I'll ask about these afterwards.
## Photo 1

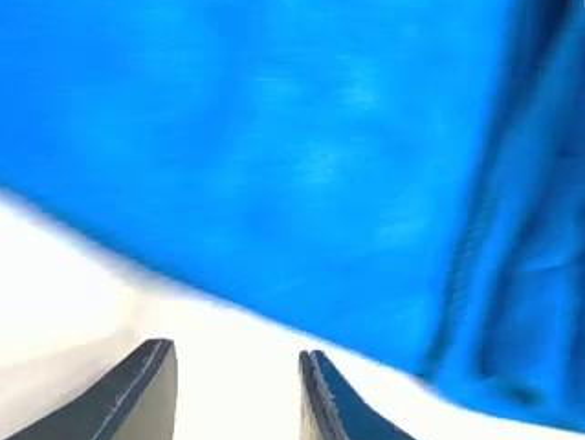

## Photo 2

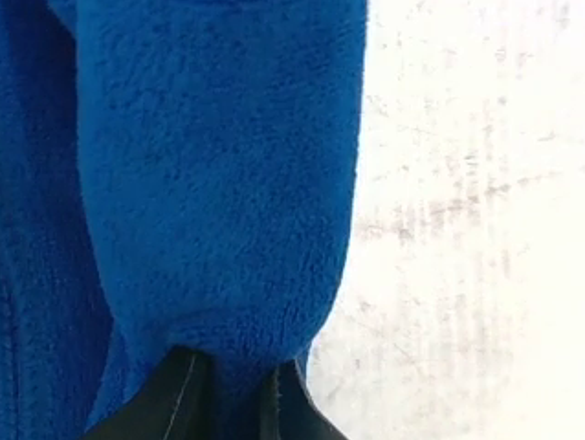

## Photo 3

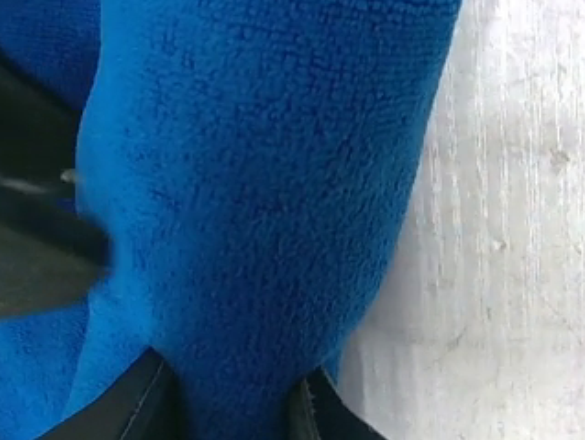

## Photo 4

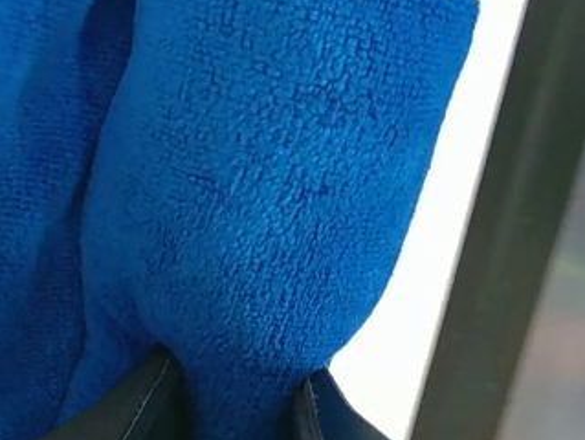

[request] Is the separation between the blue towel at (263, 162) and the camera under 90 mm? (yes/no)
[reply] No
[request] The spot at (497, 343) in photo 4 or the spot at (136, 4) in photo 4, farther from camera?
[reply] The spot at (497, 343) in photo 4
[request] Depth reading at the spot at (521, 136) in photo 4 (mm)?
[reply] 323 mm
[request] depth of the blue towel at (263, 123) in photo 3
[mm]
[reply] 112 mm
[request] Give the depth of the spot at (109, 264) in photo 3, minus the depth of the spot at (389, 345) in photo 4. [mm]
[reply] -149 mm
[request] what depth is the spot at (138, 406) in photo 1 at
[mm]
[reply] 107 mm
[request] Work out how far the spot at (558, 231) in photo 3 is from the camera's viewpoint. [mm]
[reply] 147 mm
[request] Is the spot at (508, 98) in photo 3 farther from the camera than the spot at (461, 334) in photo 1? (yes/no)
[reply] No
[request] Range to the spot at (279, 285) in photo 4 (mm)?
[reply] 117 mm
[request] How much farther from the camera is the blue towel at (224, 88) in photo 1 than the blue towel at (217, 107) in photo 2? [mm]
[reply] 47 mm
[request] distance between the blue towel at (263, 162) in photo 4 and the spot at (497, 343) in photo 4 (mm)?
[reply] 301 mm
